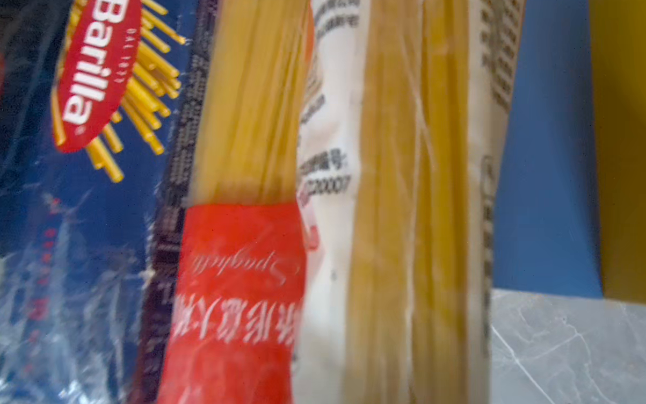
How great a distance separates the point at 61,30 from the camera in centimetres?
20.7

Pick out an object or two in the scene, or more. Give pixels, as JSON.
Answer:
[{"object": "red-and-clear spaghetti bag", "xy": [251, 143]}]

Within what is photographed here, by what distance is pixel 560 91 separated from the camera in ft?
0.459

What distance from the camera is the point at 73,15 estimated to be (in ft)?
0.600

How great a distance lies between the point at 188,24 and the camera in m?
0.173

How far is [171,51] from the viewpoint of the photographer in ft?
0.555

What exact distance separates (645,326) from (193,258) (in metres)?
0.299

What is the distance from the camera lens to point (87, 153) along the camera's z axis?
159 mm

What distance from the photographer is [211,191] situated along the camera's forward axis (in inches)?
5.81

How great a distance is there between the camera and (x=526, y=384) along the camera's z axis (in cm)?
25.1

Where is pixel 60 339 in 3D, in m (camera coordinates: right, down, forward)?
(-0.088, 0.043, 0.147)

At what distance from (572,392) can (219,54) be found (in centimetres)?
30.2

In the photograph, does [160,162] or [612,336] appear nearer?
[160,162]

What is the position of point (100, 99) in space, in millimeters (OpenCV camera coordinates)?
(-88, -40, 163)

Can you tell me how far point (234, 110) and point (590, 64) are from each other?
15.5 cm

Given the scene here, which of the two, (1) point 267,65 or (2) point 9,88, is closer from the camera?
(1) point 267,65

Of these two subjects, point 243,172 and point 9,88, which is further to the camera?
point 9,88

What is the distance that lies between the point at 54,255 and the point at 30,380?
3.9 cm
